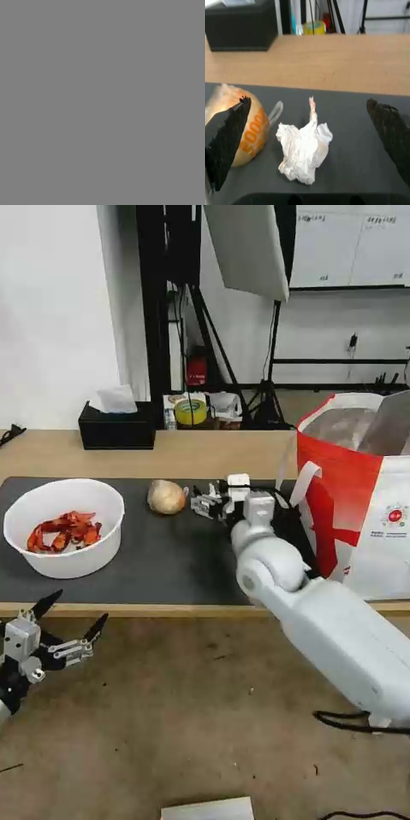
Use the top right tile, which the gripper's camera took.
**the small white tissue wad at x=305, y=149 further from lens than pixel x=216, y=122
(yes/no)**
yes

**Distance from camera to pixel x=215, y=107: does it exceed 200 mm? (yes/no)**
no

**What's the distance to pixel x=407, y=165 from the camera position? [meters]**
0.087 m

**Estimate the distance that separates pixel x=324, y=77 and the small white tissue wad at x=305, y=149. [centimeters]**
17.7 cm

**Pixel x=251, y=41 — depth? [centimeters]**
39.6 cm

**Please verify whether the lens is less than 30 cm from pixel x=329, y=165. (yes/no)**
yes

